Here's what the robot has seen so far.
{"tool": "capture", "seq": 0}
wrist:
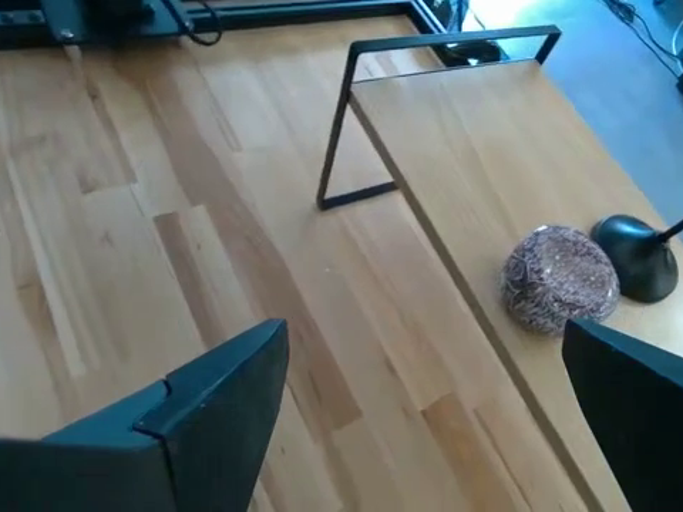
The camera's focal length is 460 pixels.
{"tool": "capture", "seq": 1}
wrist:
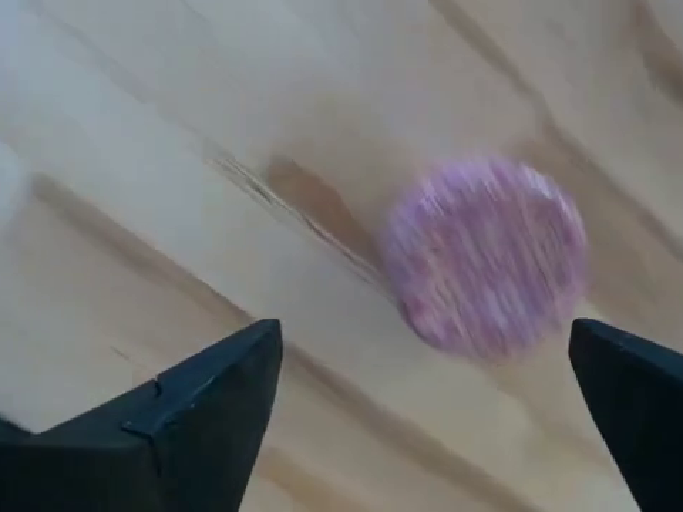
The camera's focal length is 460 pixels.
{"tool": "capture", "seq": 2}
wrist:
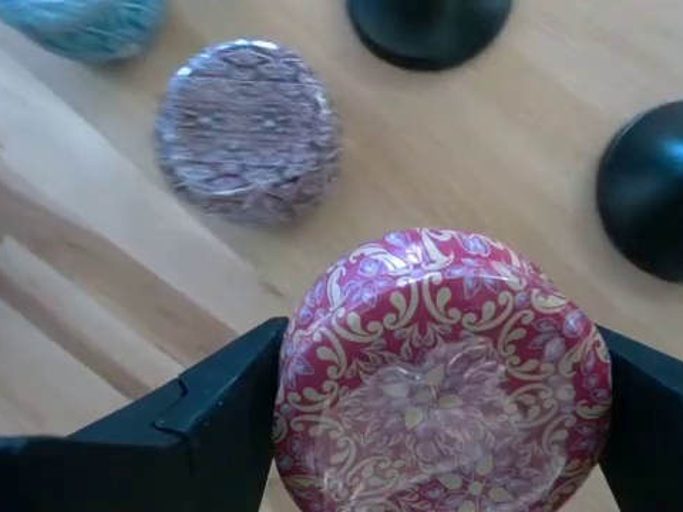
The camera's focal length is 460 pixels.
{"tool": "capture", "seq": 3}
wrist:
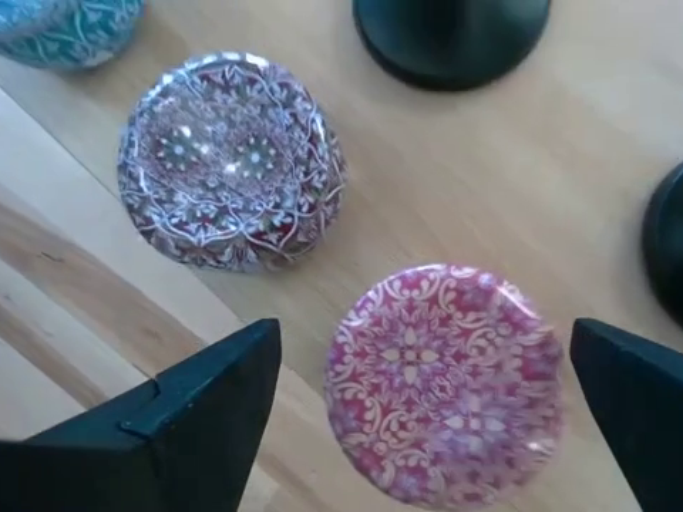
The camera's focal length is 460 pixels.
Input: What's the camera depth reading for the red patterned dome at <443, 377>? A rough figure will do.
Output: 110 millimetres
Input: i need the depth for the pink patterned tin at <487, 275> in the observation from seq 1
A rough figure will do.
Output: 133 millimetres
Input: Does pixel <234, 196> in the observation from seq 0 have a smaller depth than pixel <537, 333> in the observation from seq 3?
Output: nope
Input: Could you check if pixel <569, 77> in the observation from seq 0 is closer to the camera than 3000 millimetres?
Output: yep
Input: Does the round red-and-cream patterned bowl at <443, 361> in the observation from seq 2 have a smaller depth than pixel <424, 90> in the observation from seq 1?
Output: yep
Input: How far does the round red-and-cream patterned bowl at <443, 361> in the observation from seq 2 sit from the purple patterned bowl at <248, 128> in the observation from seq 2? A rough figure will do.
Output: 106 millimetres
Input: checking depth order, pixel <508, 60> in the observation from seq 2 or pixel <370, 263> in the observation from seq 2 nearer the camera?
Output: pixel <370, 263> in the observation from seq 2
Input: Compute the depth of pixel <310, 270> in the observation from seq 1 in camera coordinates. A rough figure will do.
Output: 176 millimetres
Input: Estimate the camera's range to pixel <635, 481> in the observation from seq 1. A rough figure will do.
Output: 79 millimetres
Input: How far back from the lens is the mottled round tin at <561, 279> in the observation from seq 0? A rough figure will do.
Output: 238 millimetres
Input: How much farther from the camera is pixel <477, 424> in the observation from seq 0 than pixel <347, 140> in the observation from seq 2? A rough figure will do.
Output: 191 millimetres
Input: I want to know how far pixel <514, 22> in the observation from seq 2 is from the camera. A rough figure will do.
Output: 178 millimetres
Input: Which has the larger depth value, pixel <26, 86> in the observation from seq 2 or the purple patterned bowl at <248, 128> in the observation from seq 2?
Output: pixel <26, 86> in the observation from seq 2
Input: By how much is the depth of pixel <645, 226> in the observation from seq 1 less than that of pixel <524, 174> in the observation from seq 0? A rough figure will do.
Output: 157 millimetres
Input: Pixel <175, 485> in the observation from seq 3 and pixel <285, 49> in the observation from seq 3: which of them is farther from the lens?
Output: pixel <285, 49> in the observation from seq 3
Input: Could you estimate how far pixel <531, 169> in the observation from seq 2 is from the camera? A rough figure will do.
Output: 173 millimetres
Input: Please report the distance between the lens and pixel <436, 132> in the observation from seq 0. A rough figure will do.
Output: 329 millimetres
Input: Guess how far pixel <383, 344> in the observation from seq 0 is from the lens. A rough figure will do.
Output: 398 millimetres
